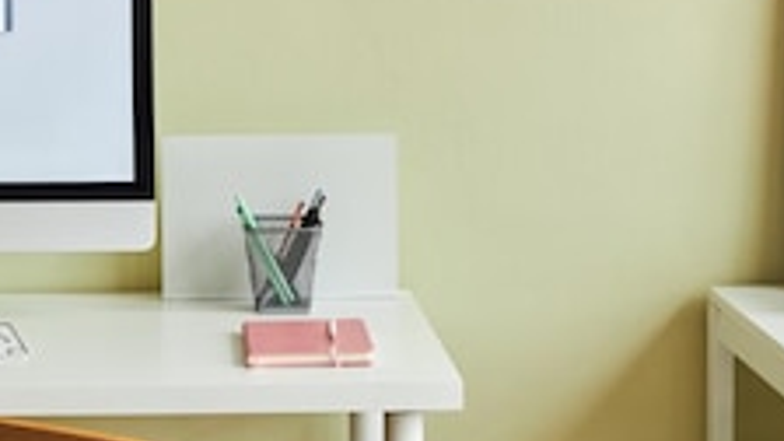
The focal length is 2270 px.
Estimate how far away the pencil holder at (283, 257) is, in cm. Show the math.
Edge pixels: (283, 215), (283, 312)
True size: about 12.1 cm
Apparent size = 312 - 215 = 97 px
Distance from the camera = focal length * true size / apparent size = 2270 * 12.1 / 97 = 283.2 cm
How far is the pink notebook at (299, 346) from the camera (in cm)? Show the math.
Edge pixels: (241, 344), (374, 341)
True size: about 15.3 cm
Apparent size = sqrt((374 - 241)^2 + (344 - 341)^2) = 133 px
Distance from the camera = focal length * true size / apparent size = 2270 * 15.3 / 133 = 261.1 cm
